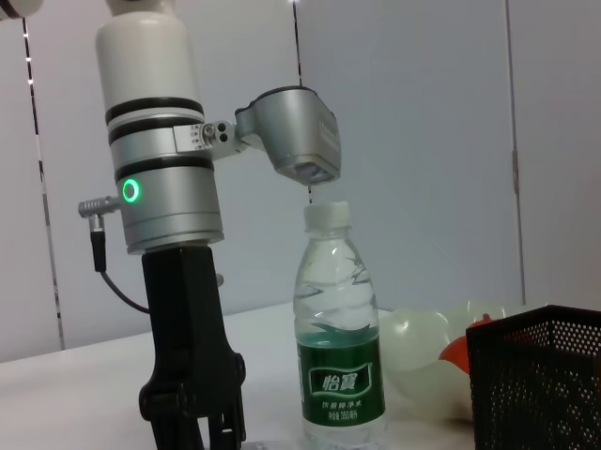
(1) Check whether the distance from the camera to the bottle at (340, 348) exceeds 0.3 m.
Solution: yes
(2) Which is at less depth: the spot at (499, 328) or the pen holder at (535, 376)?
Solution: the pen holder at (535, 376)
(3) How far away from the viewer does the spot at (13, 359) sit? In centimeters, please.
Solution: ~76.1 cm
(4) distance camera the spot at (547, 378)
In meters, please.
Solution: ~0.258 m
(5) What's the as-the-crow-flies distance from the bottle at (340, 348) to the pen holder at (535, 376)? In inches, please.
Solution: ~5.6 in
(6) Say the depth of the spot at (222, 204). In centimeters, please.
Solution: ~89.5 cm
